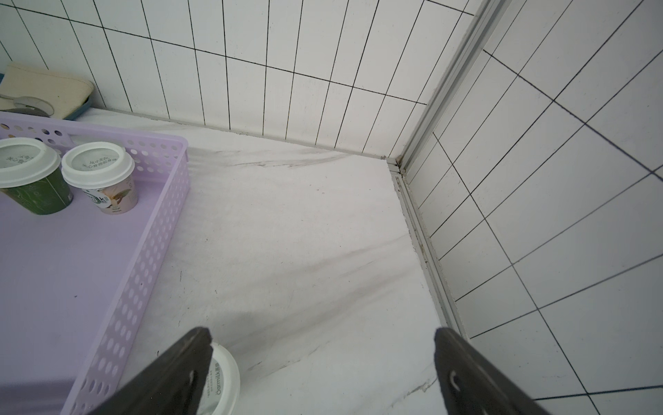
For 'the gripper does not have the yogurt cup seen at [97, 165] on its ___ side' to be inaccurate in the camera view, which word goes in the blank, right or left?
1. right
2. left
2.
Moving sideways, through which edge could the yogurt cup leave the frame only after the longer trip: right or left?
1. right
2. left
1.
